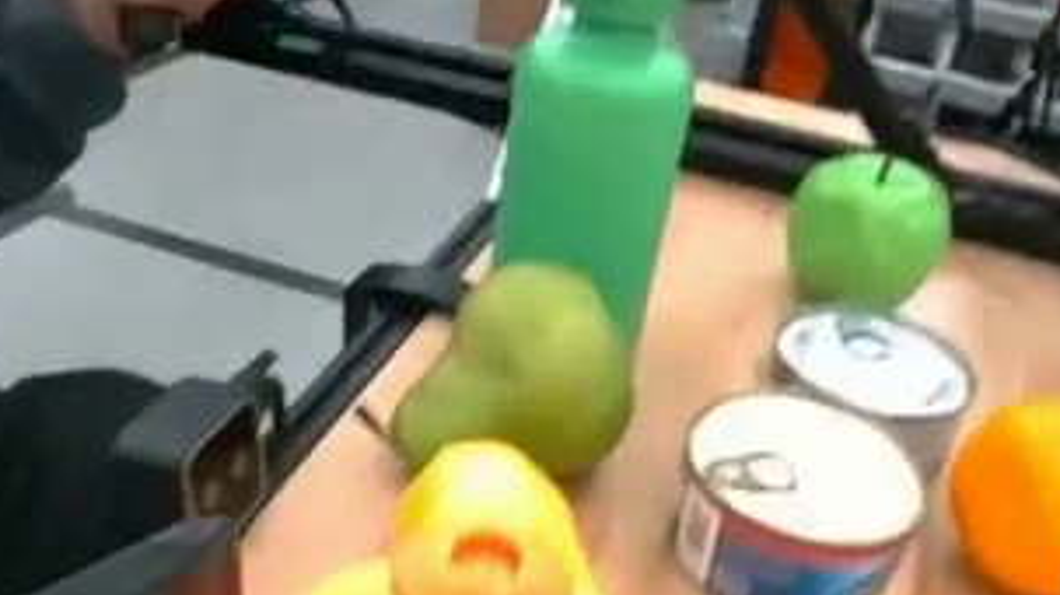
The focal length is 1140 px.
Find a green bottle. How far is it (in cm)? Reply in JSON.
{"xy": [599, 82], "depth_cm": 43.2}
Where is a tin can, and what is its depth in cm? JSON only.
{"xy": [802, 491], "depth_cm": 38.2}
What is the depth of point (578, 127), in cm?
43.7
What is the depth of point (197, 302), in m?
2.09
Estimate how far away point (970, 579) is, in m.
0.42
